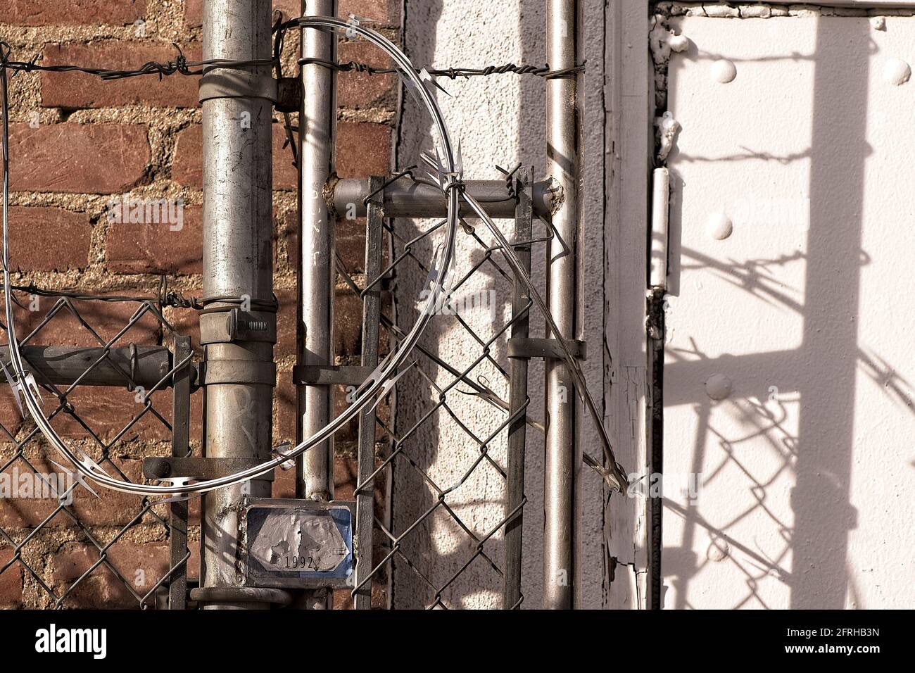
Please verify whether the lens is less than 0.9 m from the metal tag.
No
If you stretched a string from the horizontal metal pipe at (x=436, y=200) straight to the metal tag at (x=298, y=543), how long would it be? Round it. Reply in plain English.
The actual distance between the horizontal metal pipe at (x=436, y=200) and the metal tag at (x=298, y=543) is close to 0.3 m.
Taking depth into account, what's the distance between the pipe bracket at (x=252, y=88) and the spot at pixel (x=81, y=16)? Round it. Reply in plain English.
Measured in 3D, the distance from the pipe bracket at (x=252, y=88) to the spot at pixel (x=81, y=16) is 0.3 m.
